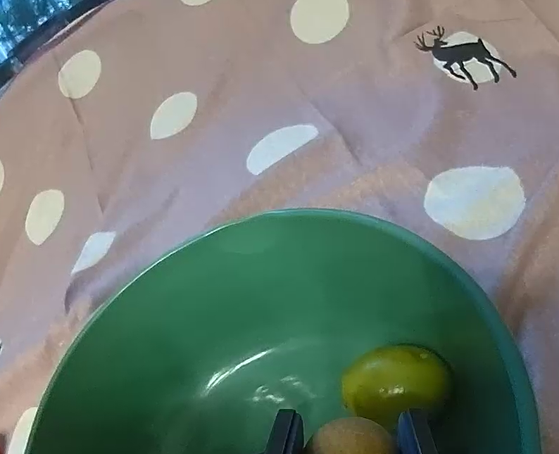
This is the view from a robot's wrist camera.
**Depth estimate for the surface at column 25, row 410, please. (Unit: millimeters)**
303 millimeters, roughly.

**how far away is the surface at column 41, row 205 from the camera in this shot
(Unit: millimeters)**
Looks like 493 millimeters.

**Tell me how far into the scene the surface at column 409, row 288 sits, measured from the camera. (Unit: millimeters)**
Somewhere near 154 millimeters.

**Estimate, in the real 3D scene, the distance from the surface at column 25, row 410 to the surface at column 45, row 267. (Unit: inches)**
Estimated: 7.0 inches.

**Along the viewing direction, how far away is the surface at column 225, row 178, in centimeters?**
Estimated at 38.1 centimeters.

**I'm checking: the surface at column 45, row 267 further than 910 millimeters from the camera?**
No.

